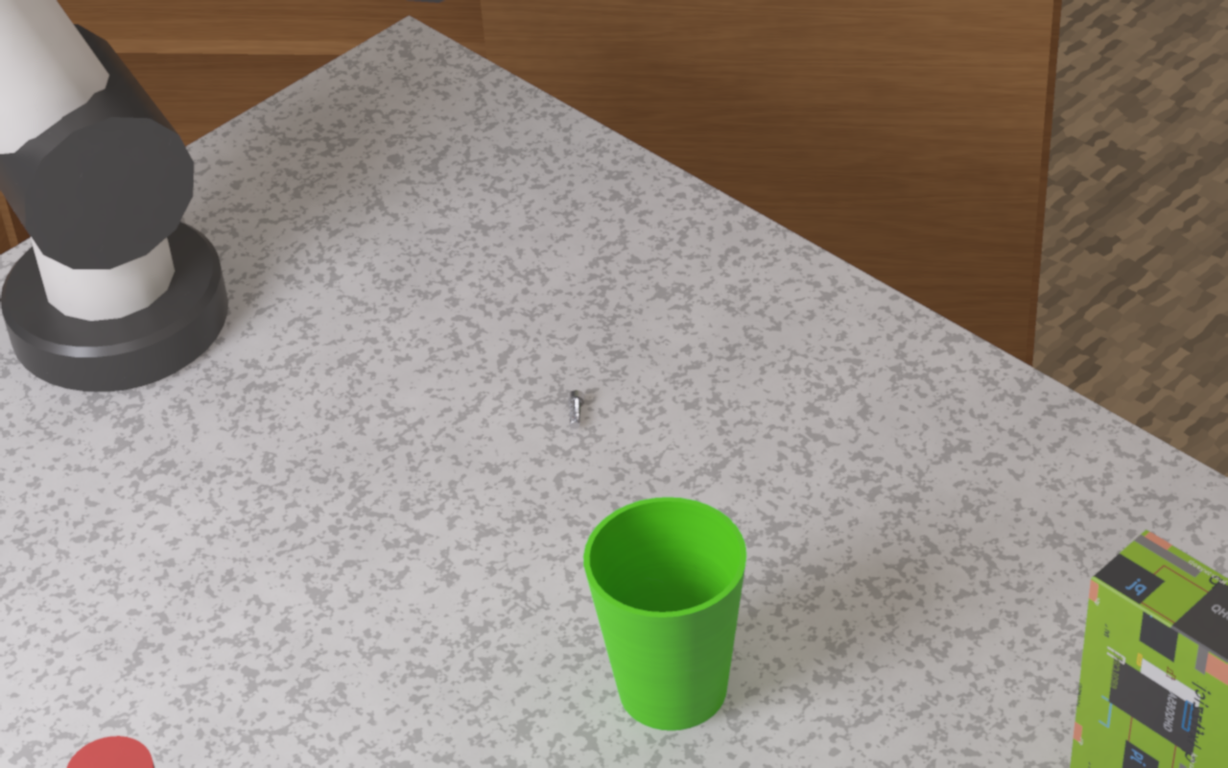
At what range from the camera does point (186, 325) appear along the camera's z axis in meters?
1.41

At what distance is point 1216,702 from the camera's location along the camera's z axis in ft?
3.42

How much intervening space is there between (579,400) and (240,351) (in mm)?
208

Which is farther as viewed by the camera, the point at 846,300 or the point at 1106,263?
the point at 1106,263

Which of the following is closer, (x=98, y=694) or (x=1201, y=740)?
(x=1201, y=740)

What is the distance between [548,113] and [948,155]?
0.47 m

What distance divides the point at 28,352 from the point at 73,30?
0.20 meters

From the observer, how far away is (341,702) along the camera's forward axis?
4.080ft

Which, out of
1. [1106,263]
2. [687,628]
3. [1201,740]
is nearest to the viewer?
[1201,740]

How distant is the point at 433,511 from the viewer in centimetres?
133.8

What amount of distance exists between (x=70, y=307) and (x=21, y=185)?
0.12m

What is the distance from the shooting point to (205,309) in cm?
142.5

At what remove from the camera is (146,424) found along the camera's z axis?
1401mm

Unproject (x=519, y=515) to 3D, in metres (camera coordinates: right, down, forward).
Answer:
(-0.051, 0.070, 1.332)

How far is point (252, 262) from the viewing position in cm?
150.0

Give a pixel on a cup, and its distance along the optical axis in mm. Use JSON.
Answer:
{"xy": [666, 576], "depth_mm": 1226}

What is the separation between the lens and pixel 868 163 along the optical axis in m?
1.96

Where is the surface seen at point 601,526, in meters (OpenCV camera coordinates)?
(-0.006, 0.068, 1.188)
